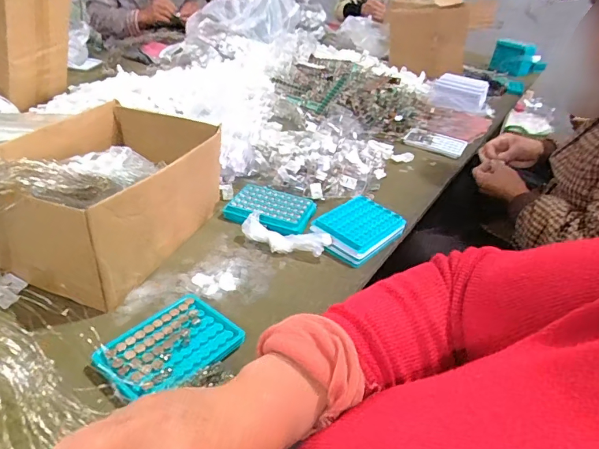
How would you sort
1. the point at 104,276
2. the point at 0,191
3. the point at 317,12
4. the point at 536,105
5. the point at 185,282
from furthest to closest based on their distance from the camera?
the point at 536,105 → the point at 317,12 → the point at 185,282 → the point at 104,276 → the point at 0,191

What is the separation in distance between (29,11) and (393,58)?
1241 mm

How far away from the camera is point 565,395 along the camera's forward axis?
0.21m

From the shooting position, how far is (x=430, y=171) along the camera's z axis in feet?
3.02

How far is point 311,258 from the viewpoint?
0.63 m

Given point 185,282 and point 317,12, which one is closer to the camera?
point 185,282

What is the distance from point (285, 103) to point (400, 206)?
0.42m

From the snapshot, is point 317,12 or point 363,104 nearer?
point 363,104

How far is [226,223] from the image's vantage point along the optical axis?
0.68 metres

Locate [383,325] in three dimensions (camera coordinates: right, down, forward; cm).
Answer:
(6.5, 7.8, 34.0)

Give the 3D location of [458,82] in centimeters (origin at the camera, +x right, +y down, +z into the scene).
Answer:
(44.3, -39.8, 123.4)

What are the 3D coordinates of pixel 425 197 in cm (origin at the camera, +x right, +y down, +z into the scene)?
(24.1, -5.2, 84.4)

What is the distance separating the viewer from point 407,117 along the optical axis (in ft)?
3.59

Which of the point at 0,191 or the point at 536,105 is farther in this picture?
the point at 536,105

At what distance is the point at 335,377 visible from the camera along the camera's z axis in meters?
0.29

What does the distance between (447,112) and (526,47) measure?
71.9 centimetres

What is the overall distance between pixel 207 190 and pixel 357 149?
1.076ft

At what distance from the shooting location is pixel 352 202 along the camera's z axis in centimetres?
70.4

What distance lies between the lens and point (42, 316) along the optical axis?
19.50 inches

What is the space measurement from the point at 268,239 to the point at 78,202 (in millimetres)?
254

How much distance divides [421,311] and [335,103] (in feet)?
2.54

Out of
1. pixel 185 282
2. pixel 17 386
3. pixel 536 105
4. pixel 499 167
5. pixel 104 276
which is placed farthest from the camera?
pixel 536 105

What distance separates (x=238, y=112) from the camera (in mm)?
1051
